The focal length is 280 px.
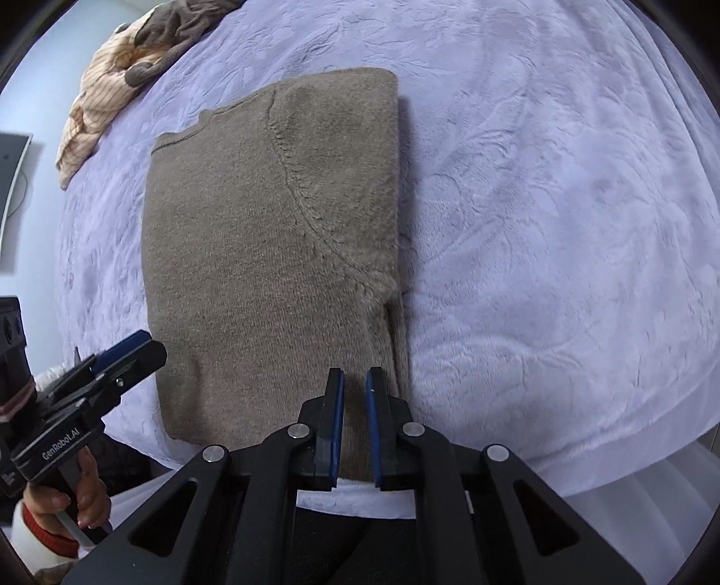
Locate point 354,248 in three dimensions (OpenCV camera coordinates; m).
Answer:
(0.001, -0.031, 0.148)

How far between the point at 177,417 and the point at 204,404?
0.032 meters

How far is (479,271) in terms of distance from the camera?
0.430ft

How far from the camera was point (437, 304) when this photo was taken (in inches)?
5.41

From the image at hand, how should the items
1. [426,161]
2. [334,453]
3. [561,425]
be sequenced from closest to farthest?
[334,453] → [561,425] → [426,161]

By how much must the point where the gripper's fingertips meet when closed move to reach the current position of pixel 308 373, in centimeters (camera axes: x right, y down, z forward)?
(-2.6, 0.1, 1.8)

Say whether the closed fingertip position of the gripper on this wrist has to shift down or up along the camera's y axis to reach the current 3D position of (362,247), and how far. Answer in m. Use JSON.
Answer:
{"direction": "up", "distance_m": 0.068}

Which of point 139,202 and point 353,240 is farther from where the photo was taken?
point 139,202

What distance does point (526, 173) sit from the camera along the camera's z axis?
0.409 feet

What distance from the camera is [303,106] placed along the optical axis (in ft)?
0.544

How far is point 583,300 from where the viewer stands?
0.109 metres

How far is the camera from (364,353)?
0.143 meters

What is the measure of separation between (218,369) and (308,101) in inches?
8.15

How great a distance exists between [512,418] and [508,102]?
19.7 cm

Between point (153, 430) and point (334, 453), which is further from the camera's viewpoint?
point (153, 430)

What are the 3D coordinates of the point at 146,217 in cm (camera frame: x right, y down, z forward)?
(-18.2, -7.8, 18.3)

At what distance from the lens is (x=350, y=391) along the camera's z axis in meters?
0.142

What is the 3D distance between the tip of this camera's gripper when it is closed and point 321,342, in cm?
3.0

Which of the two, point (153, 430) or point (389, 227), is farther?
point (153, 430)

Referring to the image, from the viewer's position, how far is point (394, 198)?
14.6 centimetres

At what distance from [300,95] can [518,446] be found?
0.279 m

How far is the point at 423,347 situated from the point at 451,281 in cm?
3.7

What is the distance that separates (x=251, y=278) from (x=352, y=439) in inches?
4.41

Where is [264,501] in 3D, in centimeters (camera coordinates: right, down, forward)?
(-2.1, 4.7, 5.2)

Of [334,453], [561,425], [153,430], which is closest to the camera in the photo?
[334,453]

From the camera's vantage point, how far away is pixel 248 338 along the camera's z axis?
0.523ft

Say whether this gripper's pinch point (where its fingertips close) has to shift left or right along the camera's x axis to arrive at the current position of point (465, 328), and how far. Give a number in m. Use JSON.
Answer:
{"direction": "right", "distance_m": 0.055}
